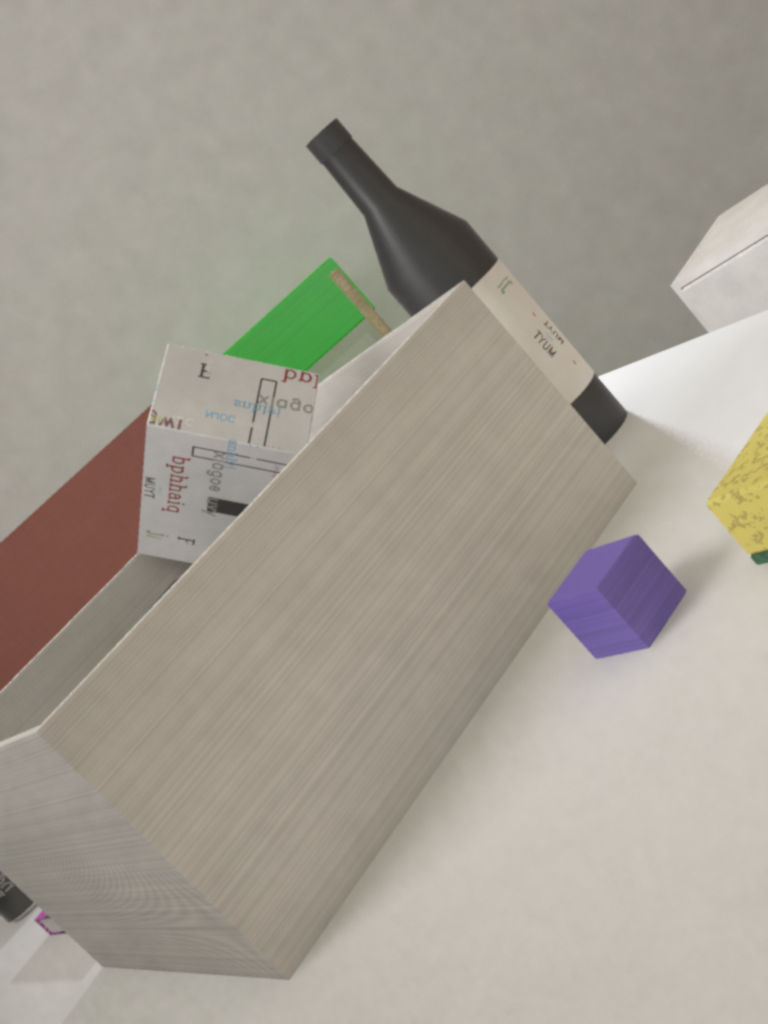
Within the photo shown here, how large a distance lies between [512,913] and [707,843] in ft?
0.32

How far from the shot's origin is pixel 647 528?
0.75 metres

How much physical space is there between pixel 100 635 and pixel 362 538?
0.26m

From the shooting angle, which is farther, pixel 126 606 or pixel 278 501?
pixel 126 606

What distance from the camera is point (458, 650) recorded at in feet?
2.37

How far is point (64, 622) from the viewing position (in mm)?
1856

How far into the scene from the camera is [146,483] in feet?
2.76

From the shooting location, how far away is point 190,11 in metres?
3.27

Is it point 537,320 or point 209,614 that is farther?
point 537,320

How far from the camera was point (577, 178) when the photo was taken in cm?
341.7

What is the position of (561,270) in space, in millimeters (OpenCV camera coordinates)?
(472, -642, 3459)

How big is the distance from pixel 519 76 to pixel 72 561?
2.07 m

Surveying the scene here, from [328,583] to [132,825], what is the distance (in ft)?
0.54

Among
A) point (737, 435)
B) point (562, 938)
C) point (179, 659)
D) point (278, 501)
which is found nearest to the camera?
point (562, 938)

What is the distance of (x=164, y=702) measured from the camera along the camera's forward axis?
62.3 cm

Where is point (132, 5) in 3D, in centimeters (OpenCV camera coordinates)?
(-63.0, -126.9, 325.9)

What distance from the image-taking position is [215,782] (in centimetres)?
62.6

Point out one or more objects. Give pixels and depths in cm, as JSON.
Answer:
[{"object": "cube", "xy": [617, 597], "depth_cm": 61.9}]
